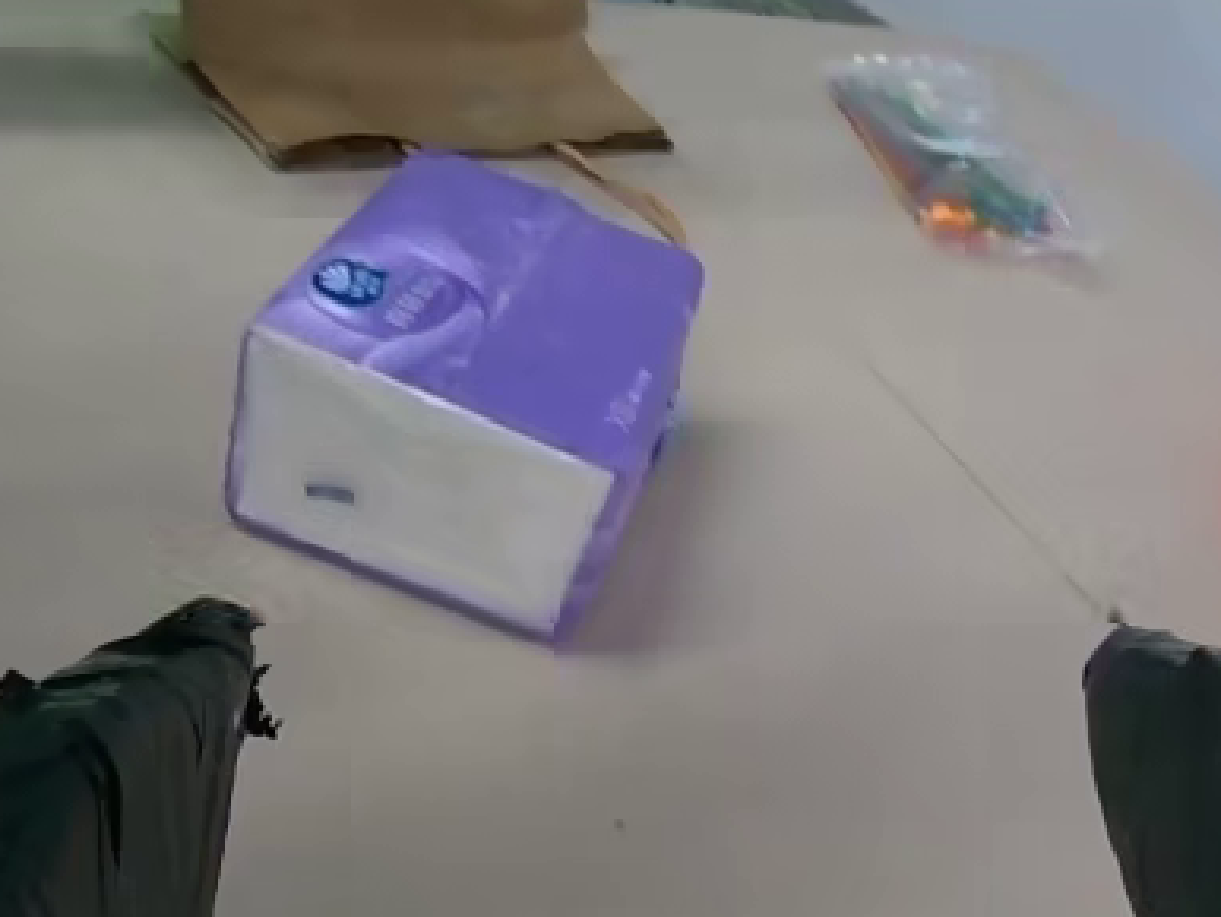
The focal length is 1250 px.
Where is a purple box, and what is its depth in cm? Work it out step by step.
Pixel: (460, 384)
Edges: (267, 309), (654, 455)
Size in pixels = √((654 − 267)² + (455 − 309)²) = 414 px
True size ≈ 9.0 cm
Depth = focal length × true size ÷ size in pixels = 1250 × 9.0 ÷ 414 = 27.2 cm
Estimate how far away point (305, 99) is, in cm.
45.2
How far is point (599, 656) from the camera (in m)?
0.292
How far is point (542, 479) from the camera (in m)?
0.267
